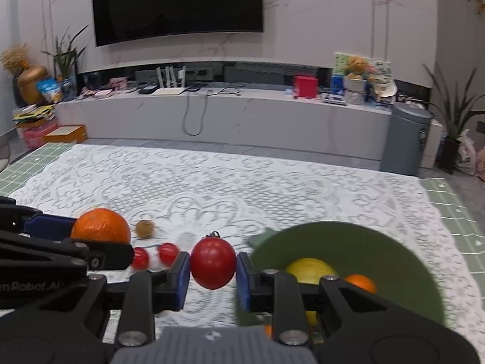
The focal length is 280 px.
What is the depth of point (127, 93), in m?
1.822
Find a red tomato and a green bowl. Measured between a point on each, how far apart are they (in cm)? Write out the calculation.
Red tomato: at (212, 264), depth ≈ 13.7 cm
Green bowl: at (383, 251), depth ≈ 25.1 cm
Offset in the image plane ≈ 18.4 cm
Depth offset = 25.1 − 13.7 = 11.4 cm
Total distance = √(offset in the image plane² + depth offset²) = √(18.4² + 11.4²) = 21.6 cm
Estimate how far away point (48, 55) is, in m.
1.865
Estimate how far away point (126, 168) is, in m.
0.586
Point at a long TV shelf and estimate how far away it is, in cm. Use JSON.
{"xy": [218, 111], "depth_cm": 161.2}
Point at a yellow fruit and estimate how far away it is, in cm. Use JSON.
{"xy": [310, 270], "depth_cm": 24.8}
